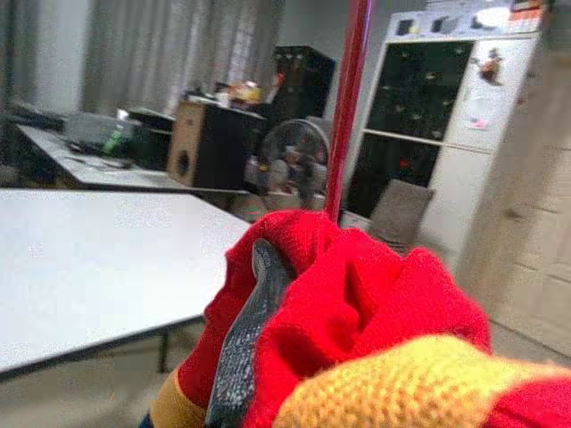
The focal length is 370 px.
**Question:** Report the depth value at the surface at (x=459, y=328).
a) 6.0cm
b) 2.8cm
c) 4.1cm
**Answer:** a)

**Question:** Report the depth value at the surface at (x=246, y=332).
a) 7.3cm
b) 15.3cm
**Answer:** a)

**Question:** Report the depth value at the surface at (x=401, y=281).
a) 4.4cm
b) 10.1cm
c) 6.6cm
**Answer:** c)

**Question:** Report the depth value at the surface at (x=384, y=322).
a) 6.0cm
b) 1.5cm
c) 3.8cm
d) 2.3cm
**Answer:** a)

